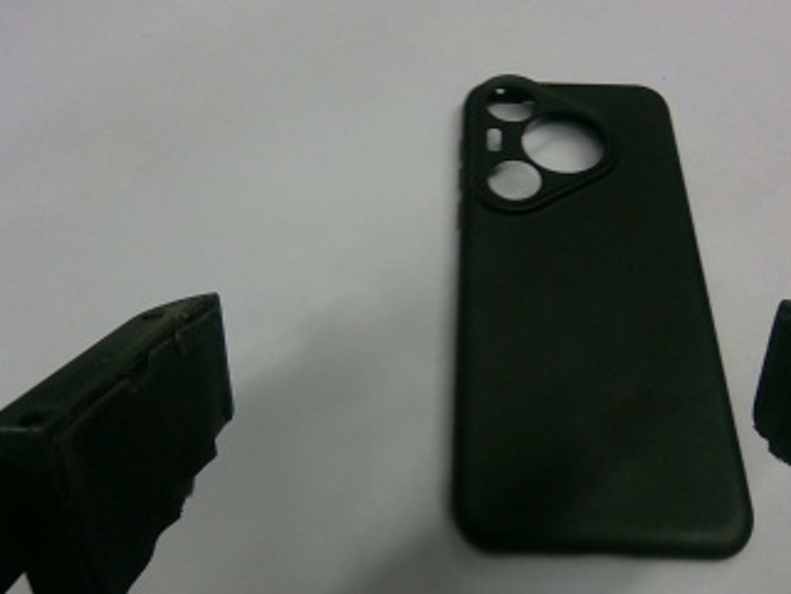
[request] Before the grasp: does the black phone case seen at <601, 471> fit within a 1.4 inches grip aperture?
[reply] no
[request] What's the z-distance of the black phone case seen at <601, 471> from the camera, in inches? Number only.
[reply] 5.5
